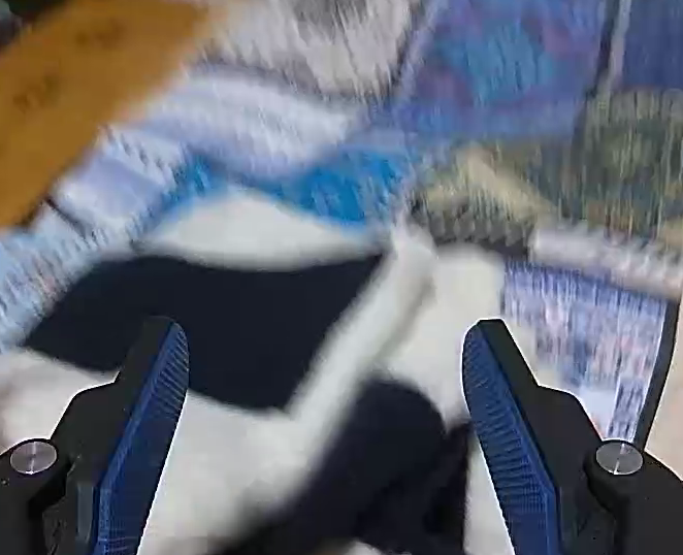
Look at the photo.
Q1. please estimate depth for the point at <540, 404>
A1. 9.4 centimeters

Q2. The point at <540, 404> from the point at <541, 185>, distance?
A2. 30.5 centimeters

Q3. How far does the point at <273, 222> lie from the point of view of this shot?
A3. 34.1 centimeters

Q4. Assess if the point at <547, 71> is at a larger distance from the camera than the point at <649, 323>.
A4. Yes

